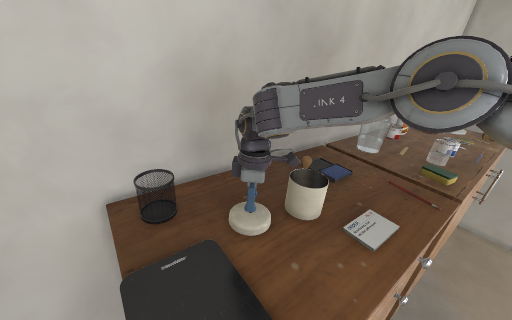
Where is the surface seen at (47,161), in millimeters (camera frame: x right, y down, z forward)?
(-421, 3, 438)

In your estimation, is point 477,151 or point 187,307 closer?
point 187,307

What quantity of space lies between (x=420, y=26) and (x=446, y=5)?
28.8 centimetres

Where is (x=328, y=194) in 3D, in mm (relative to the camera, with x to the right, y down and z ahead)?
(217, 103, 651)

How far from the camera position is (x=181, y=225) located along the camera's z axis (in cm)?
49.1

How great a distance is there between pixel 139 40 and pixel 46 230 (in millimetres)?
466

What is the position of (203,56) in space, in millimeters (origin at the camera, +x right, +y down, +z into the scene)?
(-131, -258, 541)

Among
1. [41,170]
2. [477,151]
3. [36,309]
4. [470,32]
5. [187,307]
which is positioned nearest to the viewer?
[187,307]

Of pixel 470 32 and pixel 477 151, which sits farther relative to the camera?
pixel 470 32

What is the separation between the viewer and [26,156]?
0.416m

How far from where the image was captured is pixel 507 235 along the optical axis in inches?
63.24

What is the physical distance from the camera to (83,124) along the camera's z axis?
17.71 inches

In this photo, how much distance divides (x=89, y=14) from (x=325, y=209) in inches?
25.86

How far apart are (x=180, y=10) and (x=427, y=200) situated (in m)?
0.844

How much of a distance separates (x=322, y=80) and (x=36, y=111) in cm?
50.5

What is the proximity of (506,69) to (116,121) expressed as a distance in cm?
59.8

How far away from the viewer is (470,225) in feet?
5.784

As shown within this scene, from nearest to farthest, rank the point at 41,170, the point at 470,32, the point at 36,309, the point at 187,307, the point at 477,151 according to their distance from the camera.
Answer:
the point at 187,307
the point at 41,170
the point at 36,309
the point at 477,151
the point at 470,32

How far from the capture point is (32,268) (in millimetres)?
499

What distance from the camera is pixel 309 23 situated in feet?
2.294

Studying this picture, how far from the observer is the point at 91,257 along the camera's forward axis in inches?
22.52

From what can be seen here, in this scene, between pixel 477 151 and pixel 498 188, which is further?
pixel 498 188

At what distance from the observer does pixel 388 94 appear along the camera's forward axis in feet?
0.715
